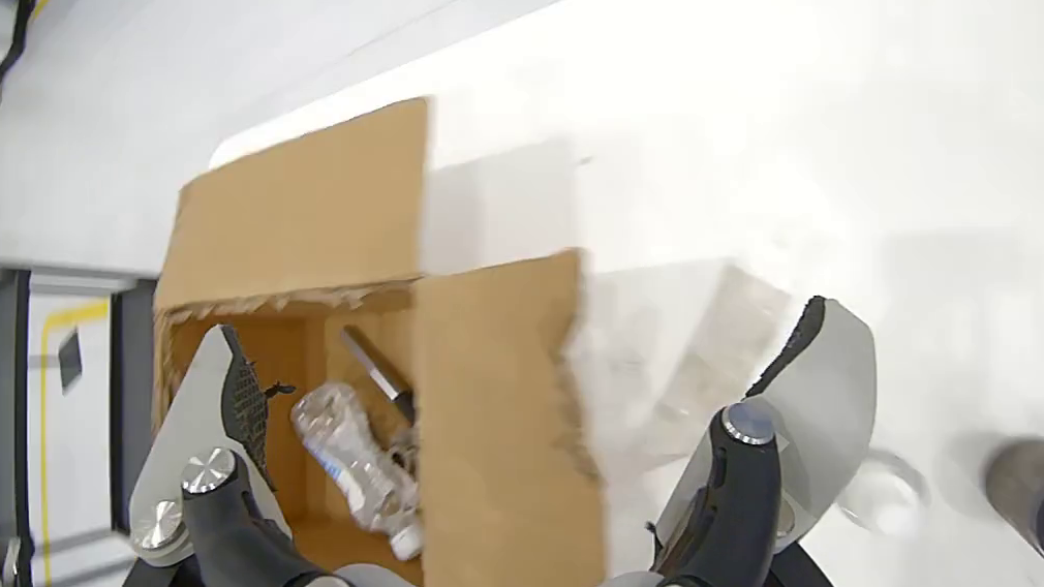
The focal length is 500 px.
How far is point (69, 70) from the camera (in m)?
2.833
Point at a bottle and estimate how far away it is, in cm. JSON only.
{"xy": [329, 419], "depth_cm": 46.9}
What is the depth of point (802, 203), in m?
0.322
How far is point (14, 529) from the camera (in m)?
1.068
